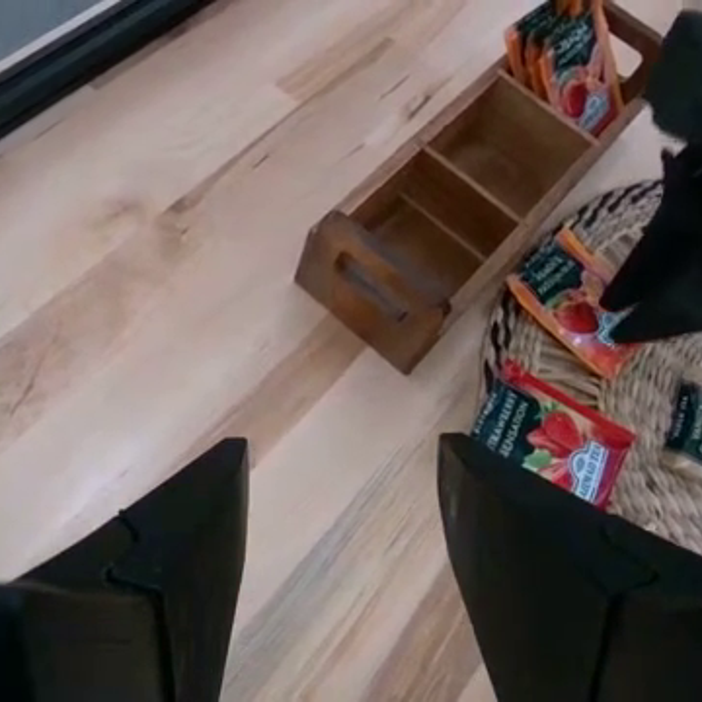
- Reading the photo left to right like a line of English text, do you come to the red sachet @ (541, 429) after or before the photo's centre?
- After
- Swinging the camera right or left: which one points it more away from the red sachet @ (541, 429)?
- Left
